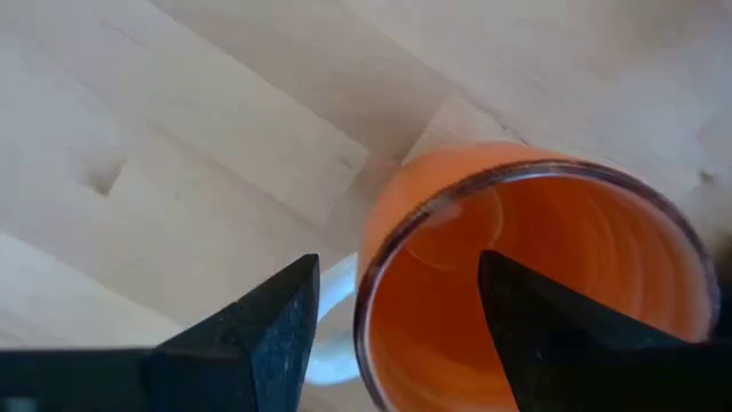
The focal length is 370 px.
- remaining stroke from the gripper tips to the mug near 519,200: 6 cm
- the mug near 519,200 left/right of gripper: right
